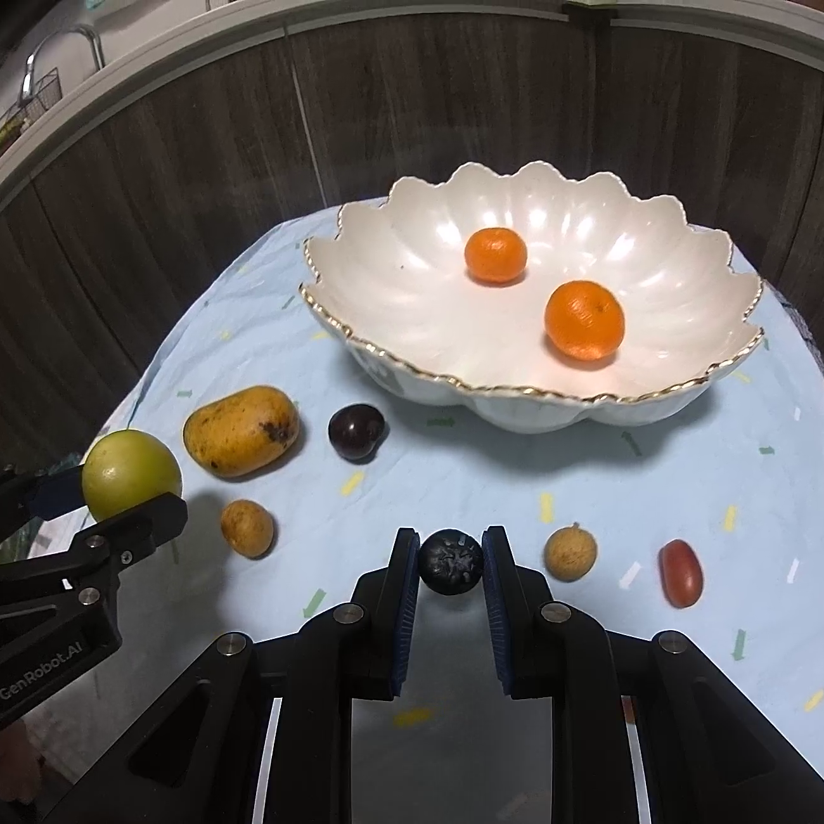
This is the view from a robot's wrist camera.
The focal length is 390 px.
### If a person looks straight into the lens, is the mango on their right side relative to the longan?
yes

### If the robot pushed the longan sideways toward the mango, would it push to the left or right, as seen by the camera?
left

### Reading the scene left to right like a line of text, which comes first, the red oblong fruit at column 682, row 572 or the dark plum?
the dark plum

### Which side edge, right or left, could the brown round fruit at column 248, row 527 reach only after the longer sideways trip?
right

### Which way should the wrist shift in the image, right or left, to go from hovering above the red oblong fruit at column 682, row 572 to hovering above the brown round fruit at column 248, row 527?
left

